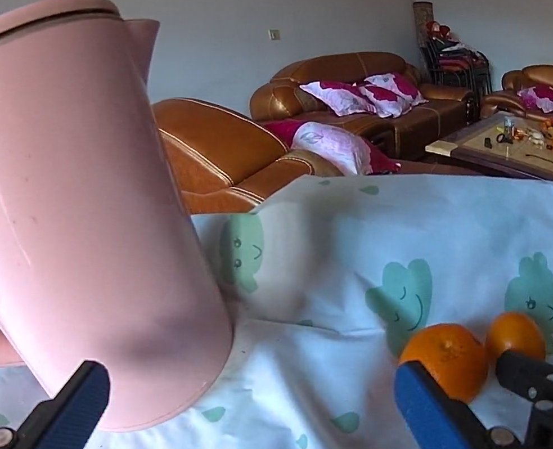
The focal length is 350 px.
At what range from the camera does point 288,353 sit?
18.9 centimetres

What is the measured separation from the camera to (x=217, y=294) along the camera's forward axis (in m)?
0.223

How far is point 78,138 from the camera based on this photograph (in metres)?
0.116

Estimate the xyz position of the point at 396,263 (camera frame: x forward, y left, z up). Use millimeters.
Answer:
(206, -75, -23)

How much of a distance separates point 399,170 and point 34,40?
4.827 ft

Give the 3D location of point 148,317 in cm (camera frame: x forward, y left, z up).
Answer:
(15.4, 6.1, -4.4)

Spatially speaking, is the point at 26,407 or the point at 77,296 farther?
the point at 26,407

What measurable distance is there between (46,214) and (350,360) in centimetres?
16.5

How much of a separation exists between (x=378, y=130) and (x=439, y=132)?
848 millimetres

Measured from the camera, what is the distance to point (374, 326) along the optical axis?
0.623 ft

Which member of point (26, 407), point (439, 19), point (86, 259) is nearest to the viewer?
point (86, 259)

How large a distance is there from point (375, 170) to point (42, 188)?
4.226ft

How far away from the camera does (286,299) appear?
22.6cm

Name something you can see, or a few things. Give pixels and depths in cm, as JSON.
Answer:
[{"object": "oranges", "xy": [449, 359], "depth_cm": 13.7}, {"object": "pink kettle", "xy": [58, 207], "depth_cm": 11.6}]

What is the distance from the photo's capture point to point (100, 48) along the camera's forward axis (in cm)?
11.7

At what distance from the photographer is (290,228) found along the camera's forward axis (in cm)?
23.0

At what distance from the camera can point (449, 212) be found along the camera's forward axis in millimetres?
209

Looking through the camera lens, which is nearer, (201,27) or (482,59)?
(201,27)
